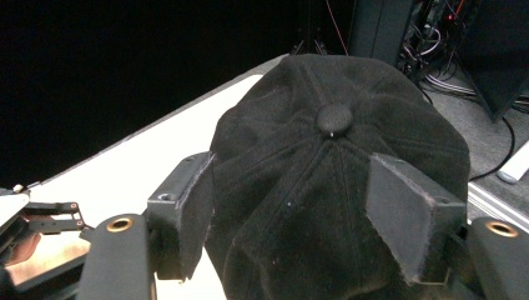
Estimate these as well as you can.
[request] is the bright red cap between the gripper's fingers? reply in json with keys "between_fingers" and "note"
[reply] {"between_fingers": true, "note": "there is a cap between the fingers, but it's black, not bright red"}
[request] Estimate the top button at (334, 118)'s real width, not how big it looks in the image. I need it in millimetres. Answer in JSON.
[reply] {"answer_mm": 20}
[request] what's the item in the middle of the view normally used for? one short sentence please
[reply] it's worn on the head, often to keep the sun off.
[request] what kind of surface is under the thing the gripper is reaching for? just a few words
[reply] a white tabletop
